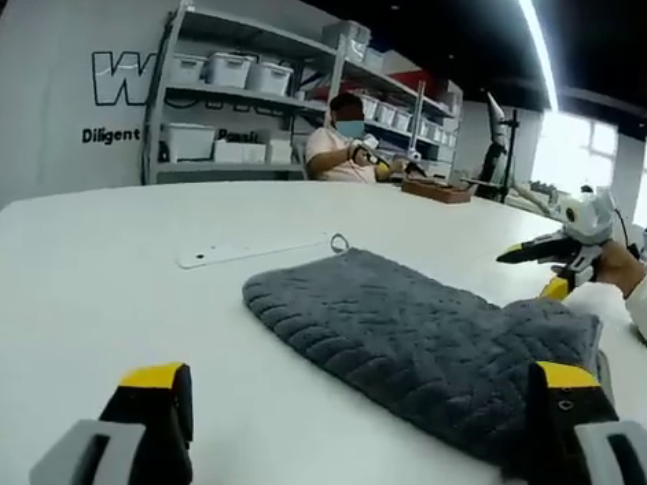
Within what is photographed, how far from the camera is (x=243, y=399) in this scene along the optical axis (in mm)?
159

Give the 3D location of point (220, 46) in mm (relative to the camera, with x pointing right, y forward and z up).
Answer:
(-981, 2051, 1738)

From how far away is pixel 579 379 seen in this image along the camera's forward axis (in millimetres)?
61

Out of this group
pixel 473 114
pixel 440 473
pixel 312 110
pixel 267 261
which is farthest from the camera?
pixel 473 114

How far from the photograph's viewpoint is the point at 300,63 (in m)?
2.693

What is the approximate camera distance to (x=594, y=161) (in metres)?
3.441

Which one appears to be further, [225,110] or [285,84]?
[225,110]

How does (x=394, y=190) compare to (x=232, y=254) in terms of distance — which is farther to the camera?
(x=394, y=190)

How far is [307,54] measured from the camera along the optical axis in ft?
7.871

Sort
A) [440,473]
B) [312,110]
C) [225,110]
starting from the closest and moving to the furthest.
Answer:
1. [440,473]
2. [225,110]
3. [312,110]

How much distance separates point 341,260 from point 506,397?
0.770 ft

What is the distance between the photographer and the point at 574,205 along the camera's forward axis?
0.288 meters

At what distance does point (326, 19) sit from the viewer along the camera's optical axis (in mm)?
2662

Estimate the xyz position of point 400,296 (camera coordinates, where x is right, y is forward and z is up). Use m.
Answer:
(0.073, 0.267, -0.051)

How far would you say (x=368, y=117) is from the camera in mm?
2947

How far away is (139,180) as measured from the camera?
6.770 ft

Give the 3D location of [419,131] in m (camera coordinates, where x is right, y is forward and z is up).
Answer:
(1.298, 3.639, 1.545)

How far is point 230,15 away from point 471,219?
2.077 m

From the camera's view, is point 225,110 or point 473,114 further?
point 473,114

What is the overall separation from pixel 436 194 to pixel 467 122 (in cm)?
522.3

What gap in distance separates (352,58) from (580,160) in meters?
4.648

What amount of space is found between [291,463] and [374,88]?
3.904 m

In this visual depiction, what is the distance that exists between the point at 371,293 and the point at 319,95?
9.576 feet
